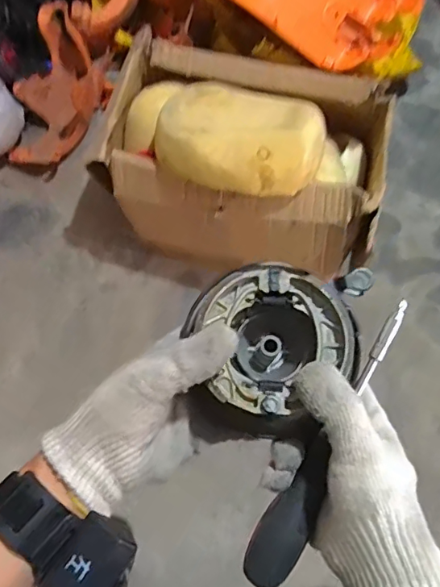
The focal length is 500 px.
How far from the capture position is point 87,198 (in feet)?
5.15

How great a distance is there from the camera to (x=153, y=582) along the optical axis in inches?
48.40

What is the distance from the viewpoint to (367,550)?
298mm

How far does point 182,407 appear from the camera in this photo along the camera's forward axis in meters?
0.36

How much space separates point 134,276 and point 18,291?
0.34m

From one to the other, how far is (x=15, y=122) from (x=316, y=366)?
5.077 ft

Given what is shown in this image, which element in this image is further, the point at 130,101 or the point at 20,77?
the point at 20,77

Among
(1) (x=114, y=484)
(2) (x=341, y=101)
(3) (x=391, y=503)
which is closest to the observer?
(3) (x=391, y=503)

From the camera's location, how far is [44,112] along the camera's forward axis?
166.8cm

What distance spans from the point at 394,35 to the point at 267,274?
132.5 centimetres

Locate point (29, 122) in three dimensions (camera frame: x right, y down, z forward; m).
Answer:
(-0.652, -0.586, 1.707)

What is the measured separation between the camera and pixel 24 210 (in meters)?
1.57

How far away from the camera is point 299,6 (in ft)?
4.30

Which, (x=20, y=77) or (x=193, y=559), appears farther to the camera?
(x=20, y=77)

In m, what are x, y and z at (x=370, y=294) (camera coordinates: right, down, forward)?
(0.425, 0.003, 1.429)

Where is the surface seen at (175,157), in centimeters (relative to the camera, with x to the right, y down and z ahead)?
(-9.8, -29.8, 110.2)

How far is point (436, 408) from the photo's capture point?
129.2 centimetres

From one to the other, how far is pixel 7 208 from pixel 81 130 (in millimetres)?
365

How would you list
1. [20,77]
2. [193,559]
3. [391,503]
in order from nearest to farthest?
[391,503] → [193,559] → [20,77]

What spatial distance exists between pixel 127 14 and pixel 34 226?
78.0 cm

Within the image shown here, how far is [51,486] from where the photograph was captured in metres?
0.32

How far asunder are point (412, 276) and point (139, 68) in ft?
3.00
